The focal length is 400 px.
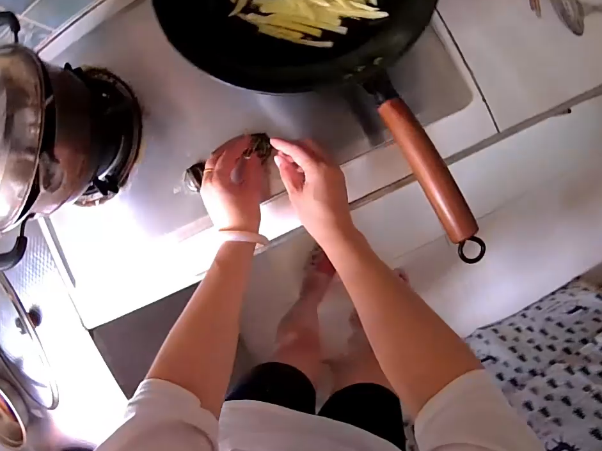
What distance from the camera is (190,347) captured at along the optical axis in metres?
0.38

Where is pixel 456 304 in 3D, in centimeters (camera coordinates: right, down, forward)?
(55.5, 28.3, 131.6)

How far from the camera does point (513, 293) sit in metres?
1.27

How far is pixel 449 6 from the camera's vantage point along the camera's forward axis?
0.48m

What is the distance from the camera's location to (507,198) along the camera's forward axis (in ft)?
3.83

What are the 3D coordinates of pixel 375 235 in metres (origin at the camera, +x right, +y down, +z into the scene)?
(0.219, 0.030, 1.141)

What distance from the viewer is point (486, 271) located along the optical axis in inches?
49.20

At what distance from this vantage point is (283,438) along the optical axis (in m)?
0.45

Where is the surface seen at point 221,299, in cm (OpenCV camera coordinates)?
(-8.6, 8.0, 41.4)

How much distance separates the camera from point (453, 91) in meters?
0.51

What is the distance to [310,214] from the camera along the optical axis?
0.45m

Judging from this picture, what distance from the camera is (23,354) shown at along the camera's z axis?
24.96 inches
